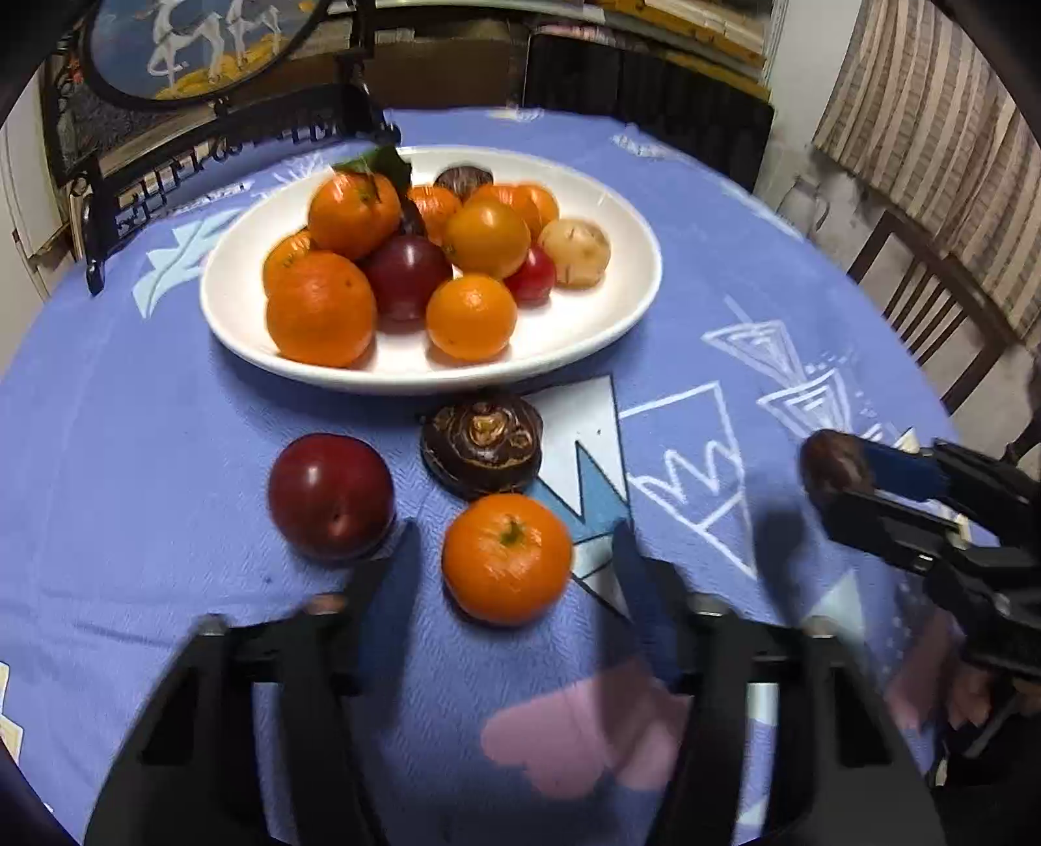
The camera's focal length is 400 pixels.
Depth comparison of the dark mangosteen and the orange: the farther is the dark mangosteen.
From where the picture was taken, the white plate is about 16 centimeters away.
The orange is approximately 4 centimeters in width.
Measured from the camera, the red plum is 10 centimeters away.
